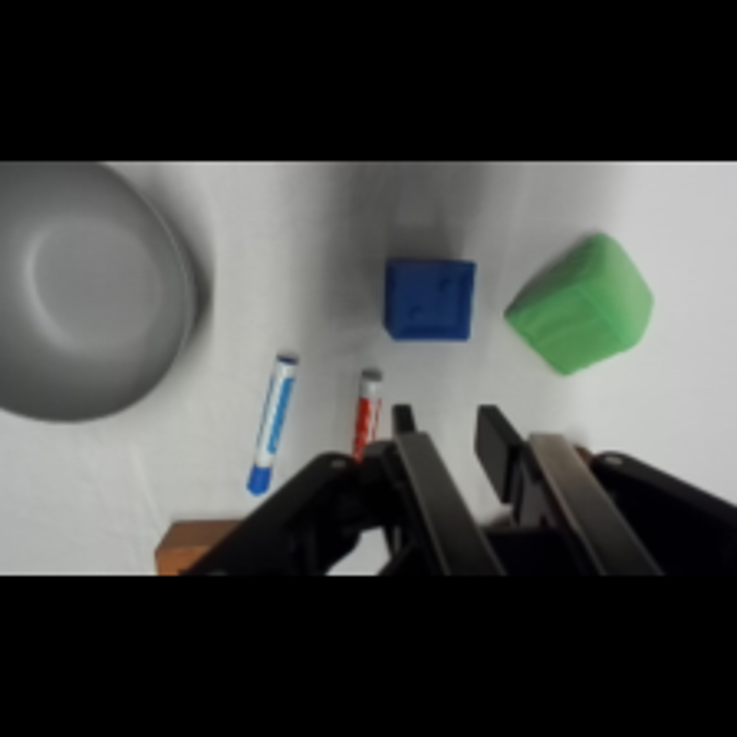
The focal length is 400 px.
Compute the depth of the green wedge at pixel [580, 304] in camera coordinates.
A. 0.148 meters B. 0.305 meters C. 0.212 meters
B. 0.305 meters
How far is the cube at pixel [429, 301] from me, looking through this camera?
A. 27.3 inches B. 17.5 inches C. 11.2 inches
C. 11.2 inches
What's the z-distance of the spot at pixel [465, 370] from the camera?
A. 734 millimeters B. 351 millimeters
B. 351 millimeters
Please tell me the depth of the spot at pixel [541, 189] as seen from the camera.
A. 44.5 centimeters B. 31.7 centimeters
B. 31.7 centimeters
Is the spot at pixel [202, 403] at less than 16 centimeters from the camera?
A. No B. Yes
A. No
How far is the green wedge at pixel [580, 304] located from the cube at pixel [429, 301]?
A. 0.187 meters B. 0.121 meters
B. 0.121 meters
